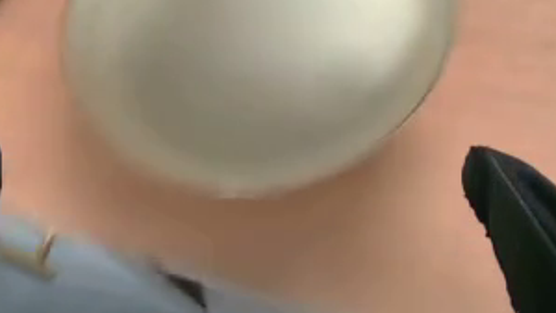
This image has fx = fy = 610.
Input: From this vantage point, how far off is the spot at pixel column 360, row 219? Round it.
Output: 23 cm.
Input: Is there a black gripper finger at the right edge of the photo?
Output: Yes, a black gripper finger shows at the right edge.
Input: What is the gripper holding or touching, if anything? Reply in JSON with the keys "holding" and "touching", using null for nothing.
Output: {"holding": null, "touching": null}
Input: What is the direct line distance between the spot at pixel column 143, row 25 and the dish at column 262, row 21? Round it.
Output: 5 cm.
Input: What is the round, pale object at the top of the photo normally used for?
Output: It looks like a bowl or plate, which is normally used for holding or serving food.
Input: Distance of the dish at column 262, row 21 from the lens? Round it.
Output: 26 cm.
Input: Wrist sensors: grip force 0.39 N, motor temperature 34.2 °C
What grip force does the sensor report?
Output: 0.39 N
